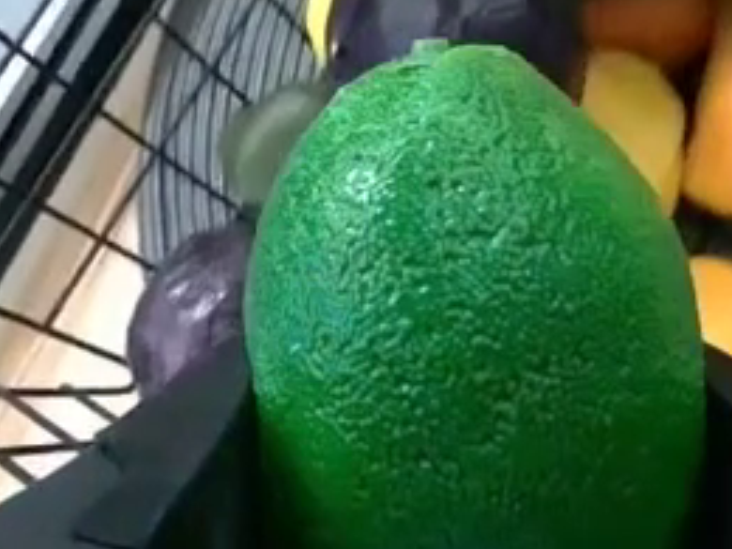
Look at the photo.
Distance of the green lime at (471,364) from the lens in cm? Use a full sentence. The green lime at (471,364) lies at roughly 7.9cm from the camera.
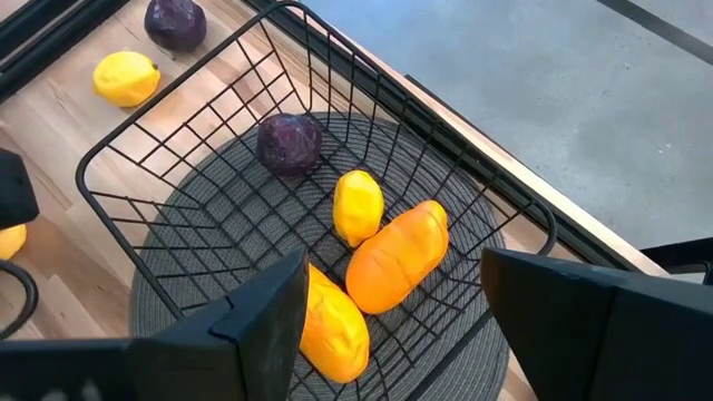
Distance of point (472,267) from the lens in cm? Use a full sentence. Point (472,267) lies at roughly 32.6cm from the camera.
